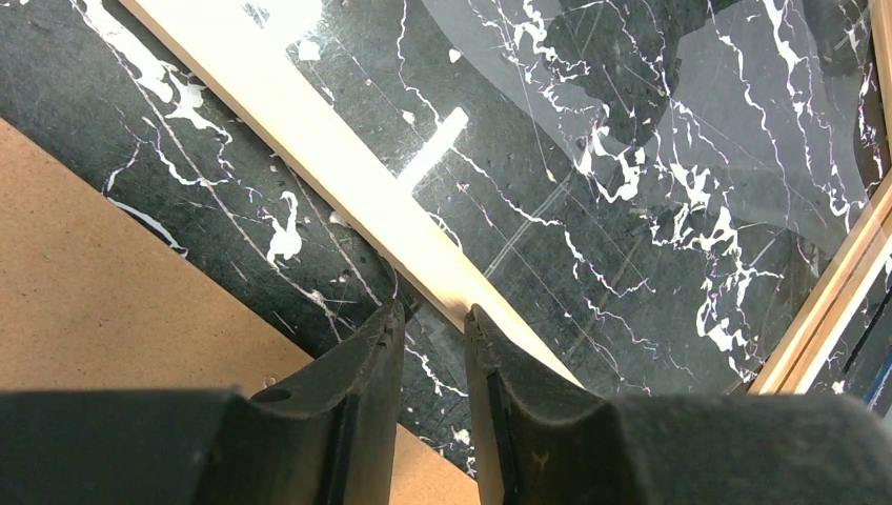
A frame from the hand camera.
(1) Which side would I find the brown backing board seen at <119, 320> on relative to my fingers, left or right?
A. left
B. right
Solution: A.
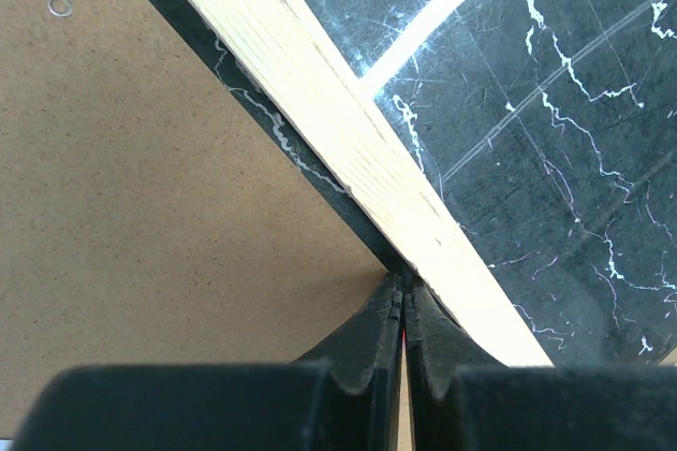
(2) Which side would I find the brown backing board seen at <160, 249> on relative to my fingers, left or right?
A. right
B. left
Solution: B.
